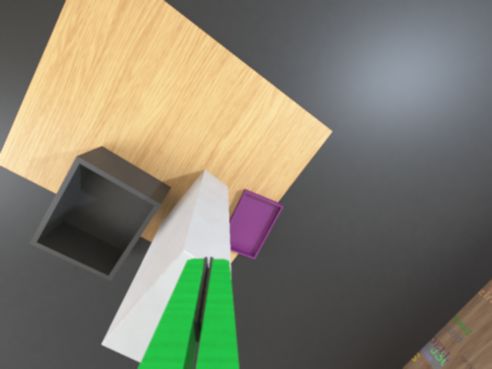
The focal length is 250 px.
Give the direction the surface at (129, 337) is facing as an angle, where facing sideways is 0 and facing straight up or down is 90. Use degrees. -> 90
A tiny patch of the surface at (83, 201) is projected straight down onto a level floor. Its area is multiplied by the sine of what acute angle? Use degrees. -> 90
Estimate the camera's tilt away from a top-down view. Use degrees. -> 20
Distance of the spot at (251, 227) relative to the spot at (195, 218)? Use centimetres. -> 17
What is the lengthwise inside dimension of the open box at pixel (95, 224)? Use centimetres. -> 11
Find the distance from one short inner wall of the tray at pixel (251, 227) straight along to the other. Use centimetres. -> 9
